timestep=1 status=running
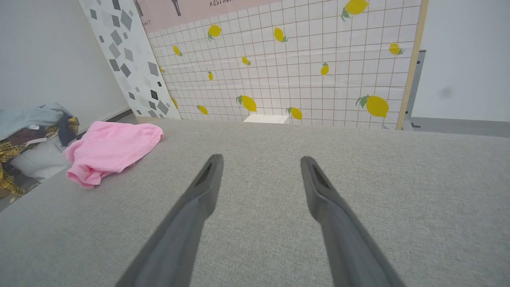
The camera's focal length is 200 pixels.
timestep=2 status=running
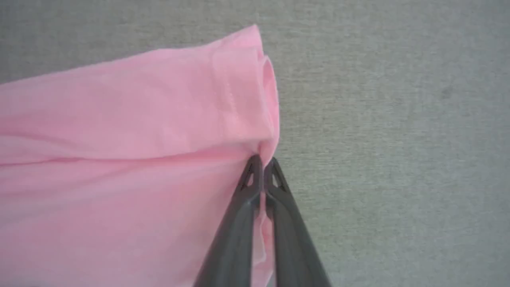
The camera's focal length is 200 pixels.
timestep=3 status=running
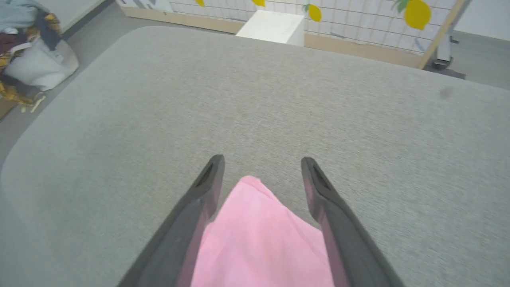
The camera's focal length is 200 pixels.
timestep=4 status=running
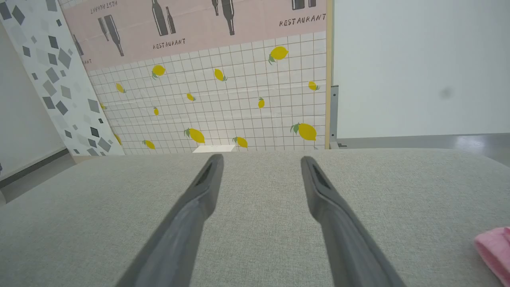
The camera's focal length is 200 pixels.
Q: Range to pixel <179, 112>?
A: 103.5cm.
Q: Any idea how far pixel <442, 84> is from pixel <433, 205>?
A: 92.9cm.
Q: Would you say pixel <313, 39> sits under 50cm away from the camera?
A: No.
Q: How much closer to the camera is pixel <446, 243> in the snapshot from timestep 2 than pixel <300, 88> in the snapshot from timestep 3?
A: 16.7cm.
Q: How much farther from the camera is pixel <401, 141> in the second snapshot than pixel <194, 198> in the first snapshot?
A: 5.3cm.
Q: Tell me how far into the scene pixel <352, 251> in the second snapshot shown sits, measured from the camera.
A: 13.5cm.
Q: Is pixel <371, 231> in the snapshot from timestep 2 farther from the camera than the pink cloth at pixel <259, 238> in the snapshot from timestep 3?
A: No.
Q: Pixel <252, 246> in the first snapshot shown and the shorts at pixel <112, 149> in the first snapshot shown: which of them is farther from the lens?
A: The shorts at pixel <112, 149> in the first snapshot shown.
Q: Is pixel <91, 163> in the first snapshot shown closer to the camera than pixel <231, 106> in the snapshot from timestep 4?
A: Yes.
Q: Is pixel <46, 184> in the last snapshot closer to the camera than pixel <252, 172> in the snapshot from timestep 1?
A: No.
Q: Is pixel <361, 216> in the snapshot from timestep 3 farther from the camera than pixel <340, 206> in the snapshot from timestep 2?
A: Yes.
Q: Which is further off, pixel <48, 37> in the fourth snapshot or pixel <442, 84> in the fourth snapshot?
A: Pixel <48, 37> in the fourth snapshot.
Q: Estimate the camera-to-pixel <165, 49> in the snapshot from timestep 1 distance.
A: 108.1cm.
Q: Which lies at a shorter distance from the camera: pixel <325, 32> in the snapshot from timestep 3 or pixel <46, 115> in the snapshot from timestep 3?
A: Pixel <46, 115> in the snapshot from timestep 3.
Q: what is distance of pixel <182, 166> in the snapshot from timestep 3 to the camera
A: 27.1cm.
